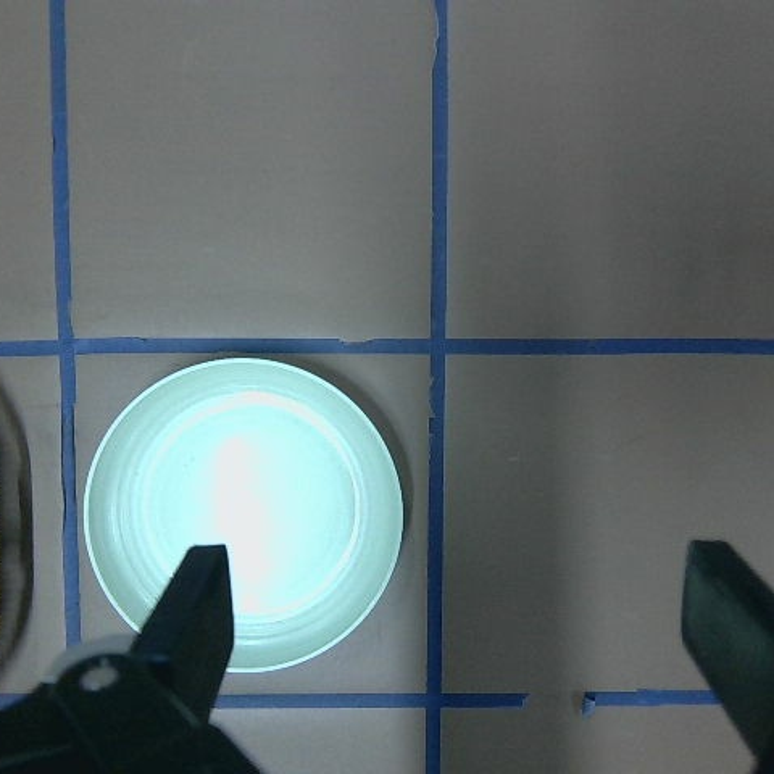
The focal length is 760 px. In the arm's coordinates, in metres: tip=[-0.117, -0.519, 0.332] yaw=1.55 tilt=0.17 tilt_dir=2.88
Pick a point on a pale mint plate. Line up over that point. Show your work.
Pale mint plate: pixel (244, 513)
Where the gripper would land: (412, 420)
Error right in the image ≈ -0.109 m
Error up in the image ≈ -0.058 m
Image right, in the arm's axes = (cos(yaw), sin(yaw)) = (cos(1.55), sin(1.55)) = (0.021, 1.000)
Image up, in the arm's axes = (-sin(yaw), cos(yaw)) = (-1.000, 0.021)
Move = error right · image right + error up · image up = -0.109 · (0.021, 1.000) + (-0.058) · (-1.000, 0.021) = (0.056, -0.110) m
Goal = tip + move = (-0.117, -0.519) + (0.056, -0.110) = (-0.061, -0.629) m
Distance to move = √(0.056² + (-0.110)²) = 0.123 m
Lined up to begin with (within 0.02 m)? 0.123 ≥ 0.02, so no
